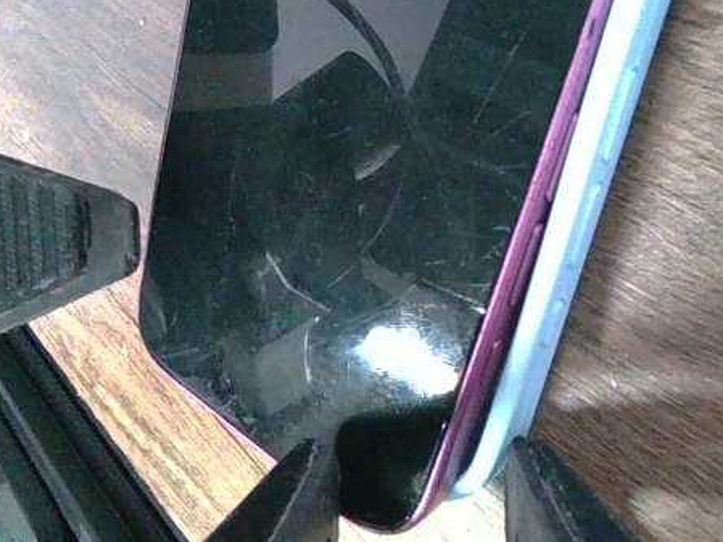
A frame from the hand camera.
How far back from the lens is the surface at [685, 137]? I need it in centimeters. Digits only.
7.5
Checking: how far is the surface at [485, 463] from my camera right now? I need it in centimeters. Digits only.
8.8
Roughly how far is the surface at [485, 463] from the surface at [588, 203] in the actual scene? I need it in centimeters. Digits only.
3.9
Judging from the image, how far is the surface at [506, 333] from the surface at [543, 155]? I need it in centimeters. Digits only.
2.4
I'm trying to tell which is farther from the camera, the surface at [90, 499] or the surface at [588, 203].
surface at [90, 499]
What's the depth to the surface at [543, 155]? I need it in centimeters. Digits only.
7.2
